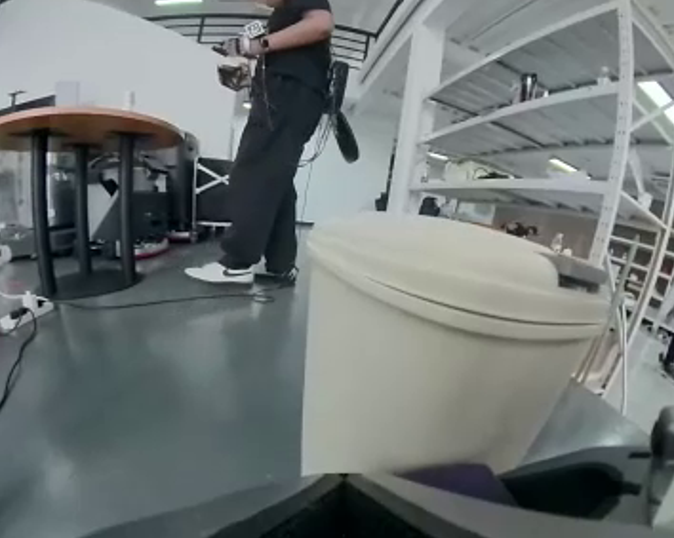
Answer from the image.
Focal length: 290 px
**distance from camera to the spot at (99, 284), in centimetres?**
I'd say 121.1 cm.

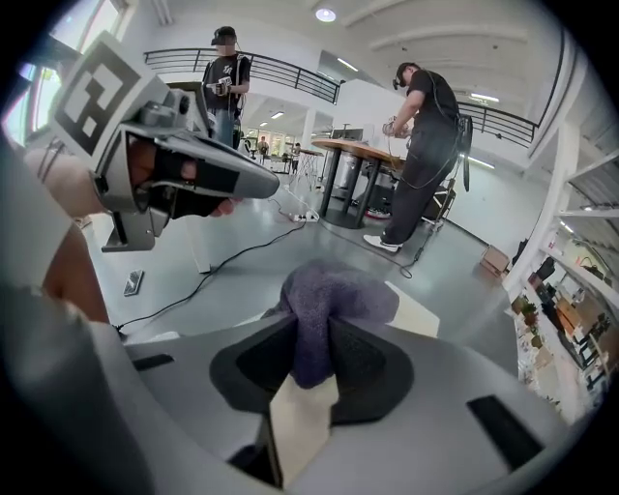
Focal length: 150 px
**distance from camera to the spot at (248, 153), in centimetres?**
I'd say 288.4 cm.

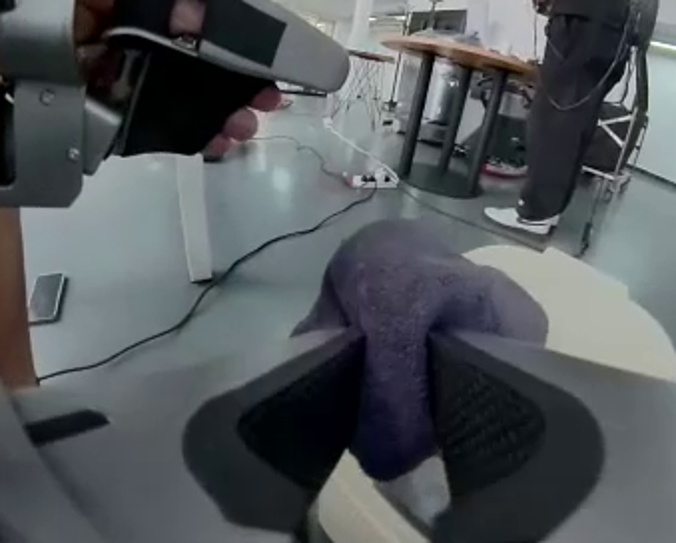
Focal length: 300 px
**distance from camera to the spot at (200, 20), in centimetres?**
I'd say 8.2 cm.

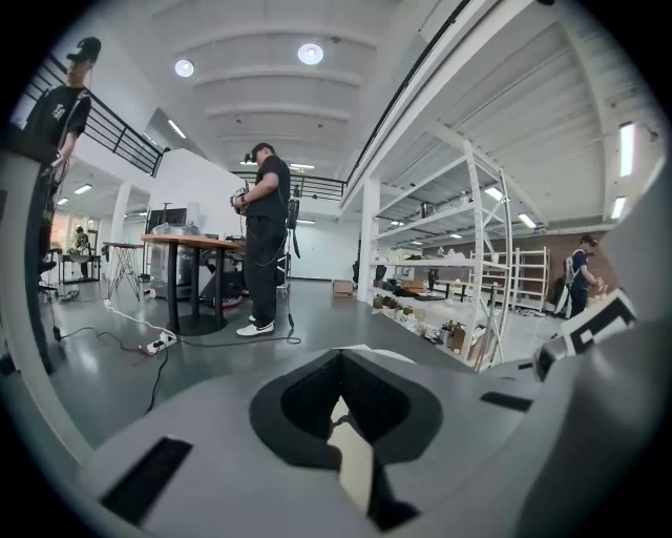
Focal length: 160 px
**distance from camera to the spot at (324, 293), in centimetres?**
I'd say 347.2 cm.

